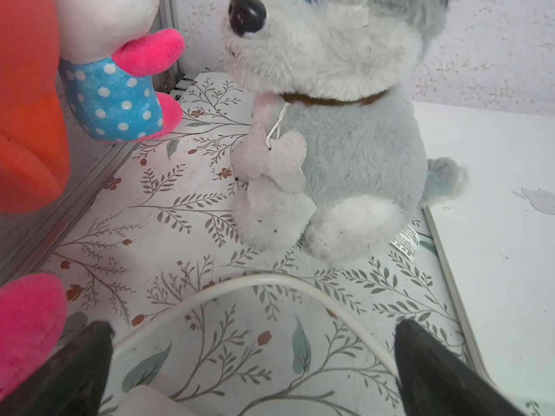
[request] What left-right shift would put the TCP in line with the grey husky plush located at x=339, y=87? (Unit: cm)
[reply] 3.9 right
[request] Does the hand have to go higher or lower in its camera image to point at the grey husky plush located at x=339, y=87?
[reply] up
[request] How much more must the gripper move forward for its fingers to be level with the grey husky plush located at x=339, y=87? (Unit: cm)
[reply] 8.9
